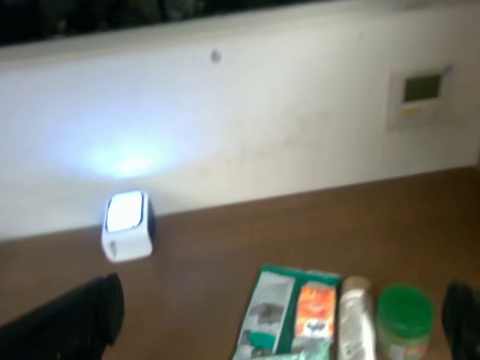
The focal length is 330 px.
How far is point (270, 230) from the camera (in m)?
0.68
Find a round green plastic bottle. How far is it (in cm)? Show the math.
Position in the image: (405, 309)
Edge pixels: (376, 322), (431, 322)
Apparent span = 431 − 376 = 55 px
True span ≈ 6.4 cm
Depth = focal length × true span / apparent span = 330 × 6.4 / 55 = 38.4 cm
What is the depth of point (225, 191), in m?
0.75
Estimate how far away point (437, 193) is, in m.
0.72
